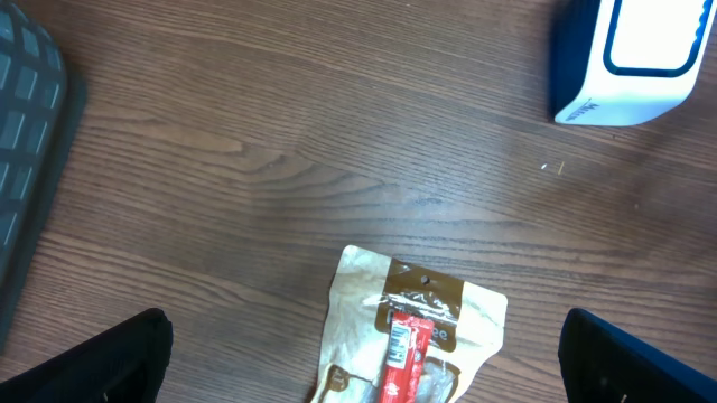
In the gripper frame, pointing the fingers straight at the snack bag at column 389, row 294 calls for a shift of 2 cm right and 14 cm down.
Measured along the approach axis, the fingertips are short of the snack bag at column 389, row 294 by 18 cm.
